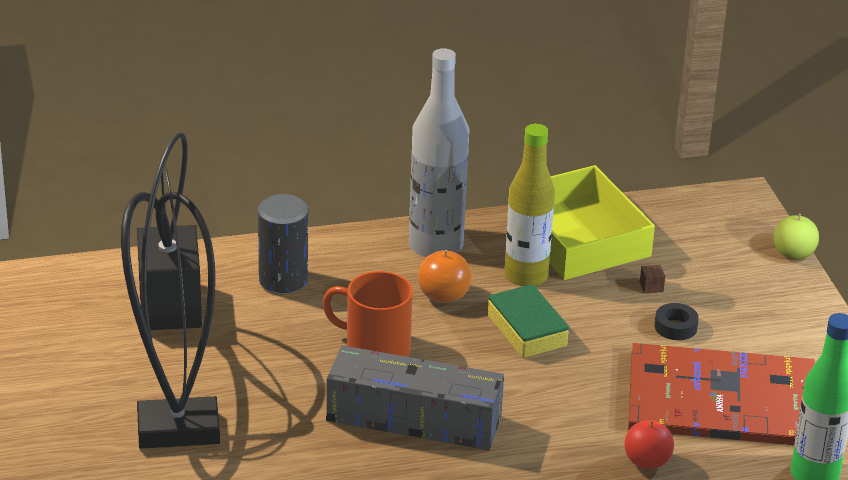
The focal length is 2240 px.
Is the cube at column 652, row 279 in excess of 2 meters from the lens?
Answer: yes
If you stretched a string from the book at column 718, row 392 straight to the cube at column 652, row 279, how long would it be? Answer in m. Number only.
Answer: 0.2
For this photo, is the point at column 846, row 36 or the bin at column 595, row 225 closer to the camera?
Answer: bin at column 595, row 225
